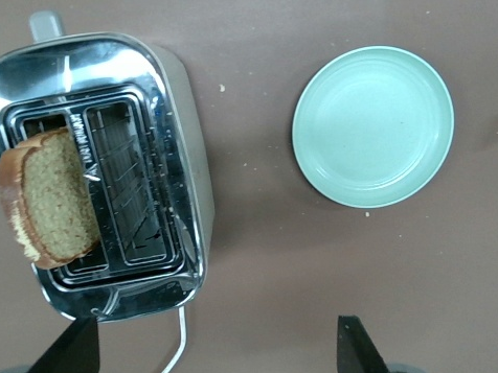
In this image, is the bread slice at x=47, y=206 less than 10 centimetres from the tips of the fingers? No
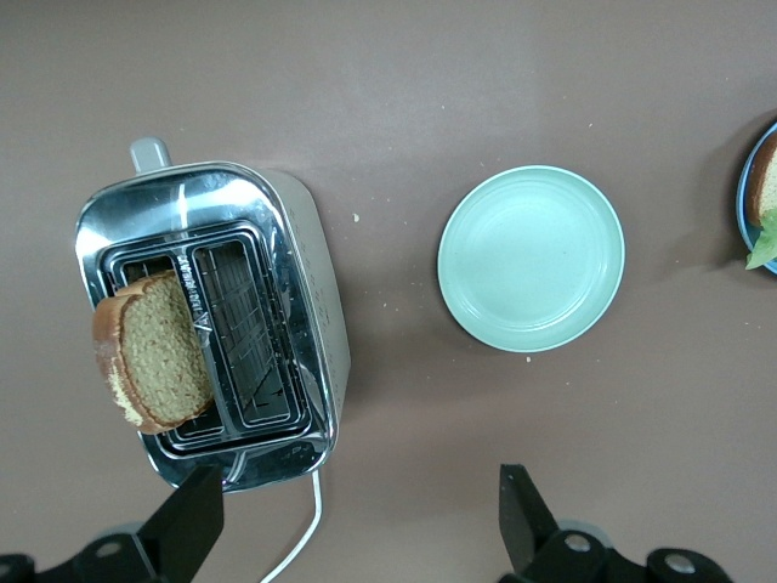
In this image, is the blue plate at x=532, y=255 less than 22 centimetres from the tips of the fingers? No
